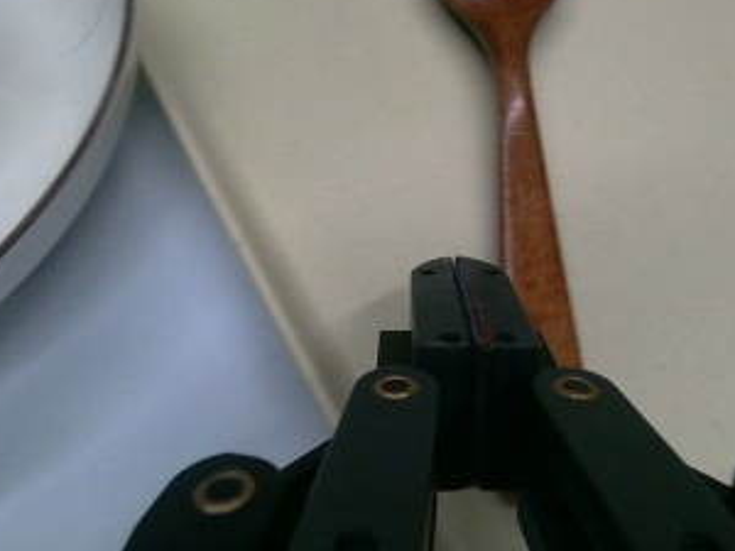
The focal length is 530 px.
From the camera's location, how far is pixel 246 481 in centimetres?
6.0

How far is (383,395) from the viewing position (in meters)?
0.071

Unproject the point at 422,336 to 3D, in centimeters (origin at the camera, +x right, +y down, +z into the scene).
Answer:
(0.9, 1.0, 8.3)

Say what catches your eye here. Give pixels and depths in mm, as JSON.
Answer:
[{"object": "spoon", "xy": [525, 192], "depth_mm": 175}]

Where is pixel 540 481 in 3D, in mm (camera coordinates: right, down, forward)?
(24, 29, 73)

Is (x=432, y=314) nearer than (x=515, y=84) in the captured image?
Yes

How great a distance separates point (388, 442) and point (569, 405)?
2.5 cm

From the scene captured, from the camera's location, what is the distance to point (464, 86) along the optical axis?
0.208m

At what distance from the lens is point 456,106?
0.204m

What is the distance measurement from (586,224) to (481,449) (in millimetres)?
123

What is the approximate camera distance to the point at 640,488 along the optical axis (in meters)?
0.054

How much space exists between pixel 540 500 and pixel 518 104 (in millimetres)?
154

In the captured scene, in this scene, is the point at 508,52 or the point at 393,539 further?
the point at 508,52

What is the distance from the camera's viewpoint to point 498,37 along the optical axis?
0.202 metres

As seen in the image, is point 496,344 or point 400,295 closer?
point 496,344

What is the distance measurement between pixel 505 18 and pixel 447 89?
3.5 centimetres

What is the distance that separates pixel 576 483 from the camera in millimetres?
59

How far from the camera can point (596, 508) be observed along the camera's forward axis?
54 mm
